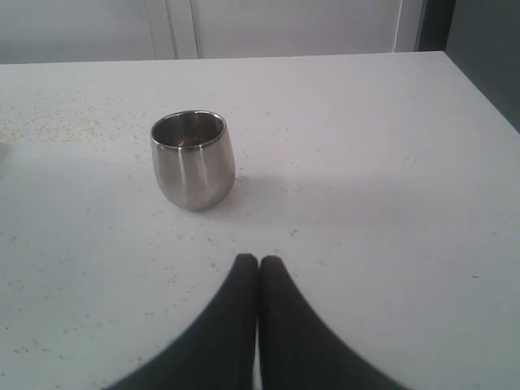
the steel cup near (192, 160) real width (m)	0.07
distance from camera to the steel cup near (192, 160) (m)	0.35
